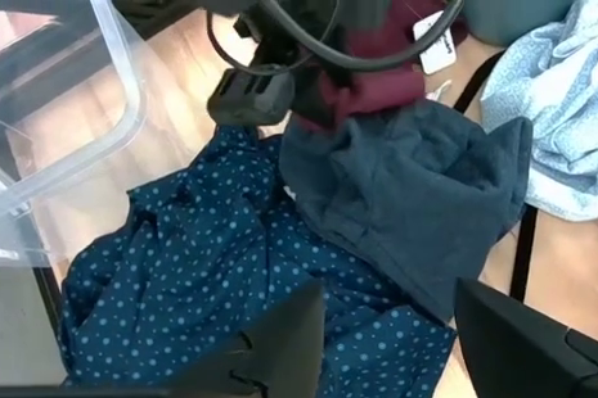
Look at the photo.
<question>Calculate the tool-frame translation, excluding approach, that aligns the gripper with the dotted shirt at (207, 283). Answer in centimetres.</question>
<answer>13.2 centimetres left, 10.0 centimetres down.</answer>
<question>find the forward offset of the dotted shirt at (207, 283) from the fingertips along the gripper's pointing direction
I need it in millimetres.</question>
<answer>202 millimetres.</answer>
